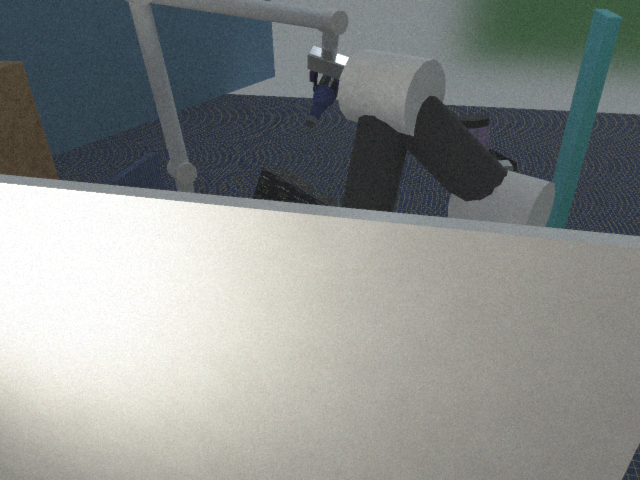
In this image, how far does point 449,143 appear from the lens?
710 mm

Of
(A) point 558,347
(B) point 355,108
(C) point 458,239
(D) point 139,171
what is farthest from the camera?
(D) point 139,171

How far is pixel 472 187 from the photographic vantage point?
721 millimetres

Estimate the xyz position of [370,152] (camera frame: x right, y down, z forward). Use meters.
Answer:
(0.074, -0.128, 0.734)

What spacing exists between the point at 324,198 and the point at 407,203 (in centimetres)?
245.2

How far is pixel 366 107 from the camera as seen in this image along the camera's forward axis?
0.719 m

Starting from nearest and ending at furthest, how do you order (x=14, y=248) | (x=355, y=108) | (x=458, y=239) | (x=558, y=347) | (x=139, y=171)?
1. (x=458, y=239)
2. (x=558, y=347)
3. (x=14, y=248)
4. (x=355, y=108)
5. (x=139, y=171)

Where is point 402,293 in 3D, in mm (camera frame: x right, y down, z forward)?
(80, 52, 486)

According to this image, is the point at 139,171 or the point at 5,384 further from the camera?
the point at 139,171

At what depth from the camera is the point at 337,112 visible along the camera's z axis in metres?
5.154

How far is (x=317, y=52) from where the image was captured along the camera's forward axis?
1286 mm

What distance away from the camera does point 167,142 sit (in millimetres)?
1185

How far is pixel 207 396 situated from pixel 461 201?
1.478ft

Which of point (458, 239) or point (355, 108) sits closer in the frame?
point (458, 239)

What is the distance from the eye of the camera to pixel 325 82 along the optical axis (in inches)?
54.98

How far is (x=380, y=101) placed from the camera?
0.696m

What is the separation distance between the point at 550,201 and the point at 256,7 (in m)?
0.746

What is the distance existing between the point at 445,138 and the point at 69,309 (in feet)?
1.796

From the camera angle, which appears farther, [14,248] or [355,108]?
[355,108]

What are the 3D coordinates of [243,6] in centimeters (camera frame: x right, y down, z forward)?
(-16.6, -50.5, 108.2)

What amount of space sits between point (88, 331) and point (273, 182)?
1.737 ft

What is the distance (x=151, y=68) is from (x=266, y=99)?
4.693 meters

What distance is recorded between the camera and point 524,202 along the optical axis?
2.263 ft
